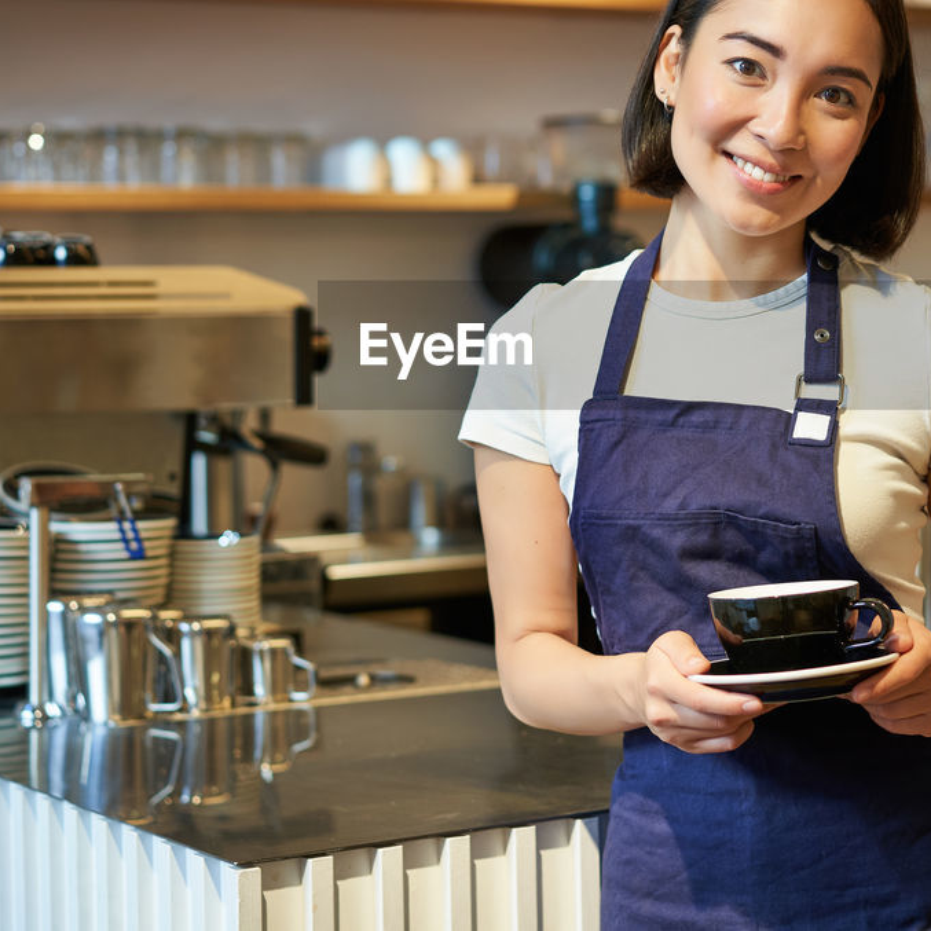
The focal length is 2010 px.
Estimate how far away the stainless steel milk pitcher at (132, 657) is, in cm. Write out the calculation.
Edges: (127, 605), (127, 723)
Actual size ~ 13.0 cm
Size in pixels = 723 - 605 = 118 px
Depth = focal length * actual size / size in pixels = 2010 * 13.0 / 118 = 221.4 cm
